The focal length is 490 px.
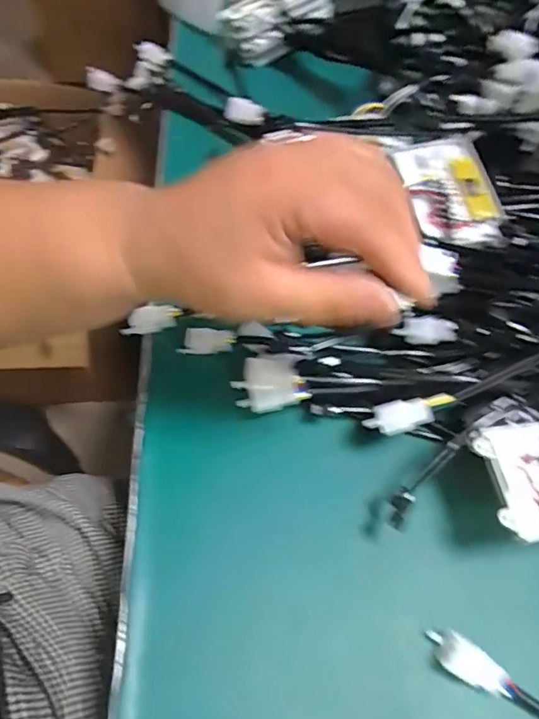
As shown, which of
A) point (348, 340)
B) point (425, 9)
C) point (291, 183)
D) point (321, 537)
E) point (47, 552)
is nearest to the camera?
point (291, 183)

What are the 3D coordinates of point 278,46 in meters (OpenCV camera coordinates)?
(0.011, -0.366, 0.574)

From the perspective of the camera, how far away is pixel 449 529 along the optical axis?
0.994 feet

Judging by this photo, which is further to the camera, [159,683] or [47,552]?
[47,552]

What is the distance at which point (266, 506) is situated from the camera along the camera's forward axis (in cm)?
31.7

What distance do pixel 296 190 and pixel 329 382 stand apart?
0.154 metres

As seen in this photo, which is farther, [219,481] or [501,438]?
[219,481]

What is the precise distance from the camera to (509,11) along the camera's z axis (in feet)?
1.815

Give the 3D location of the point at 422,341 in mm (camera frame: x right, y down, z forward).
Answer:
(105, -12, 339)

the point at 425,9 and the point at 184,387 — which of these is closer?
the point at 184,387

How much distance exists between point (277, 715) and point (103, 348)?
0.914 m

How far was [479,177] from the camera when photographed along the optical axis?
0.374 metres

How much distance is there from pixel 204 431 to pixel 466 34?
17.96 inches

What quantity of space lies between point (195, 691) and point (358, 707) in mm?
89

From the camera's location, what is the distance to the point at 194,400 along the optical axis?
348 mm

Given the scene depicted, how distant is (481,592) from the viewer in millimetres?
285

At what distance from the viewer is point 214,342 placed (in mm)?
352

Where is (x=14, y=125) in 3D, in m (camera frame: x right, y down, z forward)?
(-0.496, -0.456, 0.957)

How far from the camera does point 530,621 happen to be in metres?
0.279

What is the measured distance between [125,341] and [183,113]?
61.7 cm

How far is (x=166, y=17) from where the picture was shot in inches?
26.91

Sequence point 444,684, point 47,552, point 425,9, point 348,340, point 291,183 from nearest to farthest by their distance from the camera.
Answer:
point 291,183 < point 444,684 < point 348,340 < point 47,552 < point 425,9

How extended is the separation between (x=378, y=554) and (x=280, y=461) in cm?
8.2
